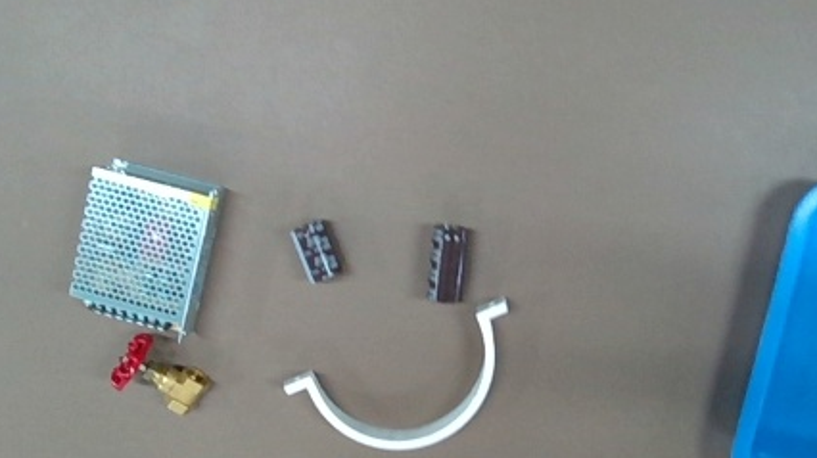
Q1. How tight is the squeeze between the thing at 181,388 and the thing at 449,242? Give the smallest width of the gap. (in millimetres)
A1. 203

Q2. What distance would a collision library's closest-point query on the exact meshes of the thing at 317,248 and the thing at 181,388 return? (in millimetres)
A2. 130

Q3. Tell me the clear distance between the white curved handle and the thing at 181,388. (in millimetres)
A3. 69

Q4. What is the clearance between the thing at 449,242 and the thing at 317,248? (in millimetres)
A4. 70

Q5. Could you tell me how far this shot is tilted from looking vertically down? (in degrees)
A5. 7

